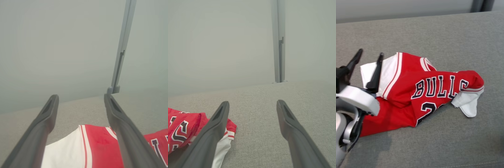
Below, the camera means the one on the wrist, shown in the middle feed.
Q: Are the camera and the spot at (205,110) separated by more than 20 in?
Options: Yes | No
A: No
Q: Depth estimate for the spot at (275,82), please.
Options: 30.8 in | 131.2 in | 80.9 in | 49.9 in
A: 30.8 in
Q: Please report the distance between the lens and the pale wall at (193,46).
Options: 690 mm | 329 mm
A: 690 mm
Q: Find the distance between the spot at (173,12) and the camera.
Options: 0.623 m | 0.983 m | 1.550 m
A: 0.623 m
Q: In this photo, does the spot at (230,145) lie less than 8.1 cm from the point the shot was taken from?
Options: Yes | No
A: No
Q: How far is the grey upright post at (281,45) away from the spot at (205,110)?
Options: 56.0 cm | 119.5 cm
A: 56.0 cm
